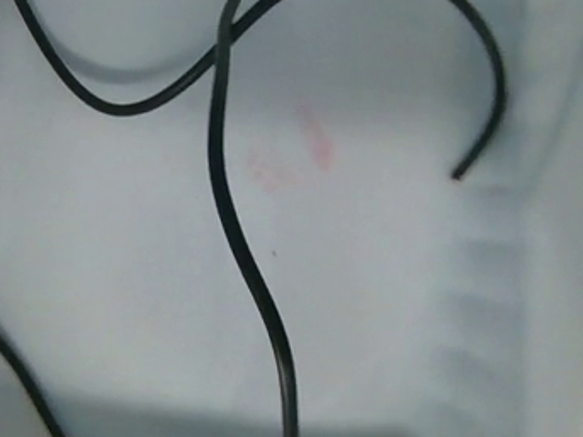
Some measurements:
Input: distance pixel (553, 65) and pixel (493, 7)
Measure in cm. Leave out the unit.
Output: 2.8
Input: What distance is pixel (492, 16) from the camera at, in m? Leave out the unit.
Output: 0.192
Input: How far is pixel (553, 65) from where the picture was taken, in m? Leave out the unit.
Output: 0.174
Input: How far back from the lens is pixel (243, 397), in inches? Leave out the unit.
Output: 7.3
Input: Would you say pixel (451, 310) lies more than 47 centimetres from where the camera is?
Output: nope
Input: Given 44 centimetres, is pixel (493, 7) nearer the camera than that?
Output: yep
